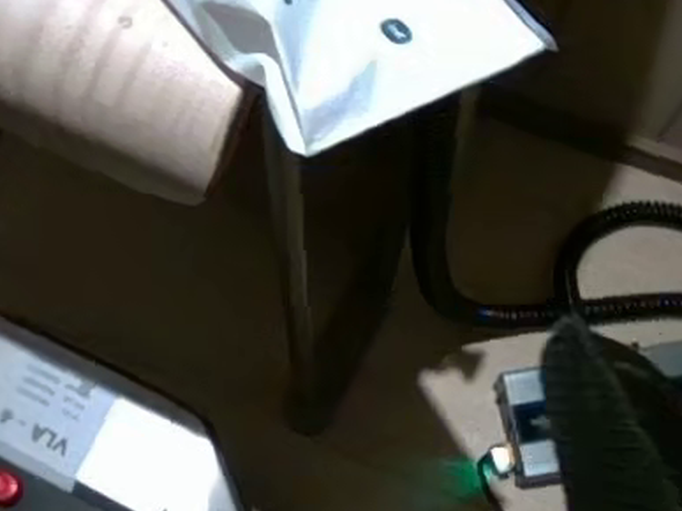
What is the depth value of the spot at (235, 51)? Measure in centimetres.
Somewhere near 39.1 centimetres.

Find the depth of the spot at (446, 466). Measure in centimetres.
The camera is 112.7 centimetres from the spot at (446, 466).

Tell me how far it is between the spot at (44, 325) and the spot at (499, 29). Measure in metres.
Roughly 0.882 metres.

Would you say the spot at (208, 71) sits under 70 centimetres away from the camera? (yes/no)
Yes

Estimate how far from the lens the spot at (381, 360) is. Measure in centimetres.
It's roughly 116.0 centimetres from the lens.

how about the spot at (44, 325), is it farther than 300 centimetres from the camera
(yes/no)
No

